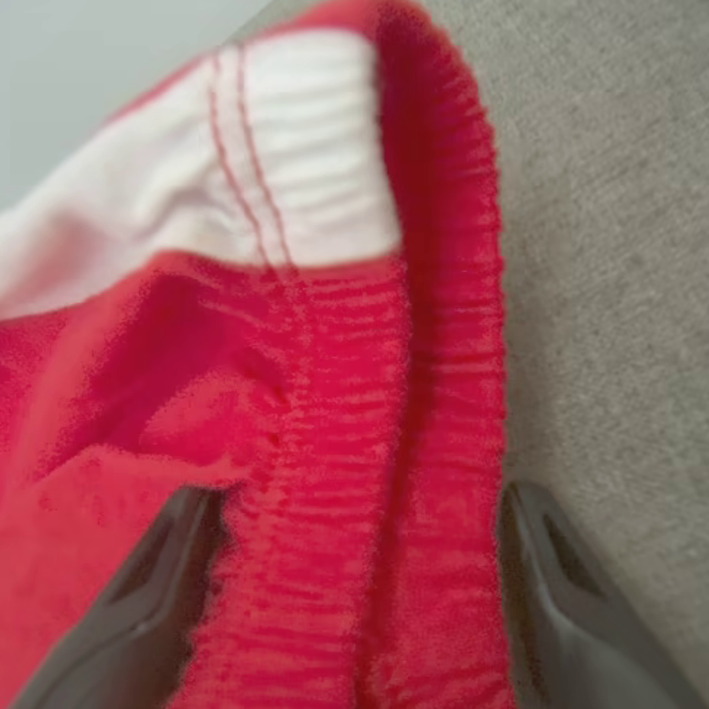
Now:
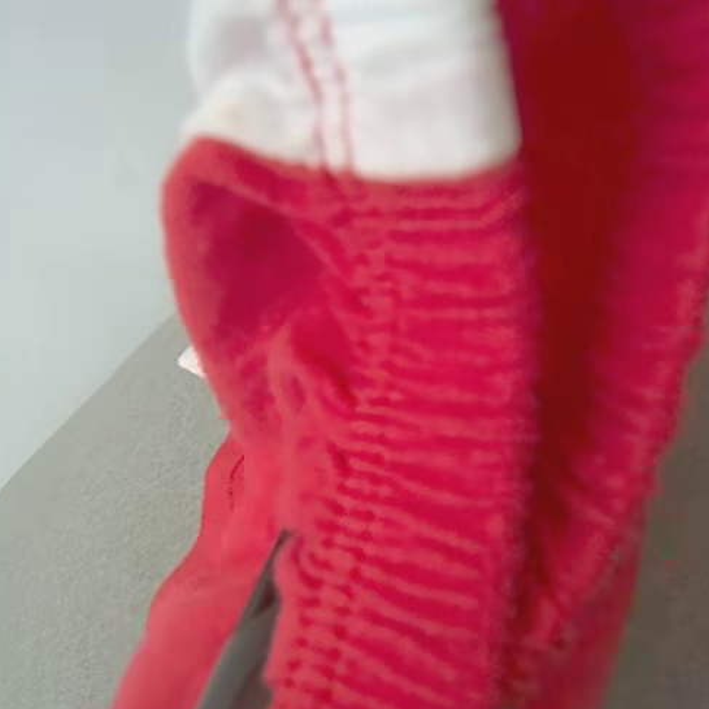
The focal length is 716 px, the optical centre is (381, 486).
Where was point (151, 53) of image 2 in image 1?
out of view
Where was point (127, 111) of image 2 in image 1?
out of view
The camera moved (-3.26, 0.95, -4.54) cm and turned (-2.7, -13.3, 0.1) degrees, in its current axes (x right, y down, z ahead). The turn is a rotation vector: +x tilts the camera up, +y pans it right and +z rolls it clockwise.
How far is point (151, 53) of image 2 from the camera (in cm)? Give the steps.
Same point in image 1: out of view, so can't triangulate
Estimated depth ≈ 41.2 cm
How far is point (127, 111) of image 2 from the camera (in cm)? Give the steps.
Same point in image 1: out of view, so can't triangulate
Estimated depth ≈ 44.1 cm
